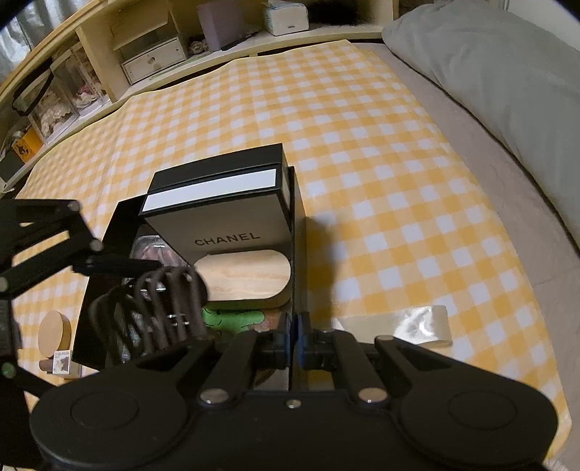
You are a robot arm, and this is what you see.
1. Taking the surface at 182,260 as the closer one, how much farther is the checked bed cloth @ 363,151, in meters?
0.040
2. Can you measure the checked bed cloth @ 363,151 to the open black box @ 295,231, in meters?
0.163
3. Estimate the distance between the camera and the open black box @ 295,231. Measure in meters.
0.186
4. Would you say the surface at 290,107 or the surface at 337,173 is farther from the camera?
surface at 290,107
5. What's the distance between the surface at 182,260 and the surface at 471,273, in meters?
0.271
6. If I'm looking through this camera, how far away is the surface at 88,314, in meters?
0.182
